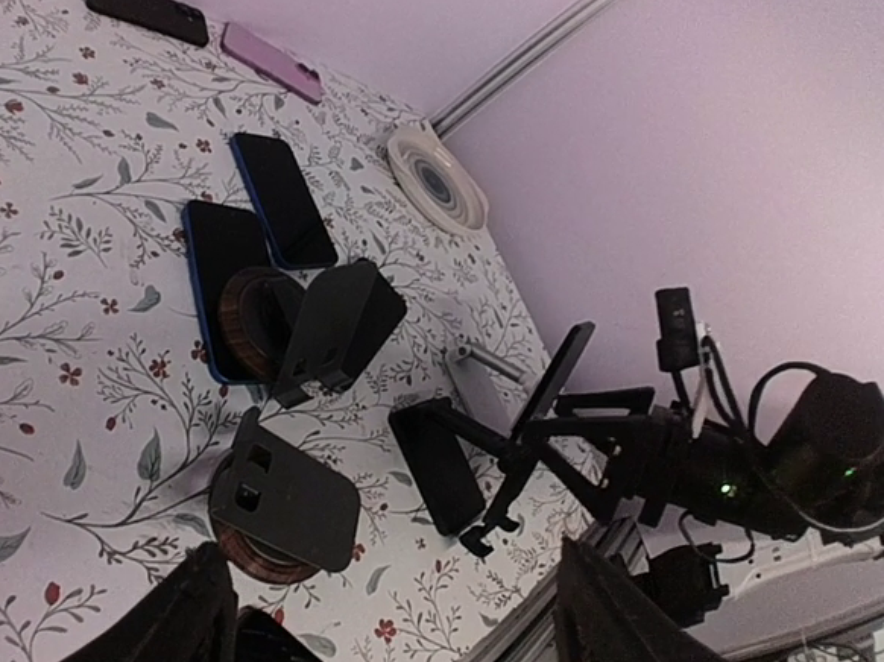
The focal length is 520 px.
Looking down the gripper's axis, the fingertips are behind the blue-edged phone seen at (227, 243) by 294 millimetres.
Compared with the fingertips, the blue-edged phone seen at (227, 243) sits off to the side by 126 millimetres left.
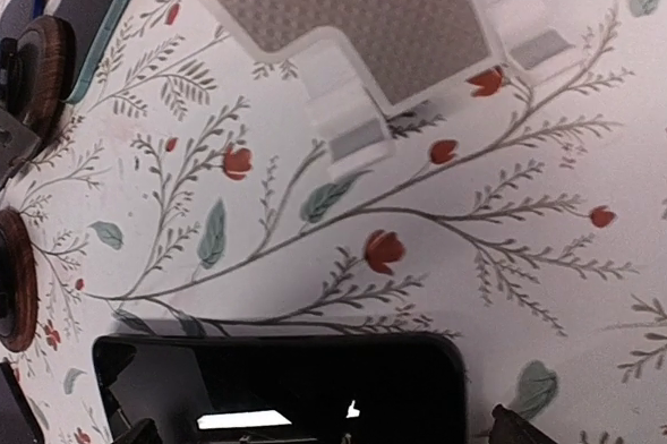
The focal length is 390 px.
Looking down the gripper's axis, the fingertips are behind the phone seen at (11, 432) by 62 millimetres.
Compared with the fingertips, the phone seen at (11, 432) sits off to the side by 238 millimetres left.
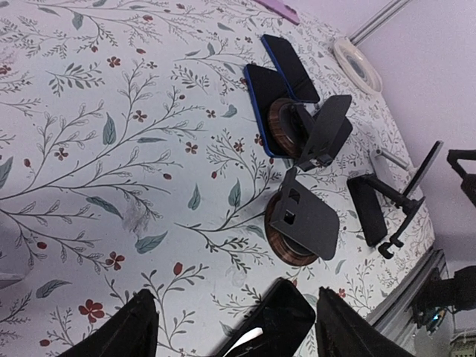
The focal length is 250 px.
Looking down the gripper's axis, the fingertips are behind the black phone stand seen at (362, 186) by 275 millimetres.
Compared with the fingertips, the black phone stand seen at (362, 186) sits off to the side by 206 millimetres right.
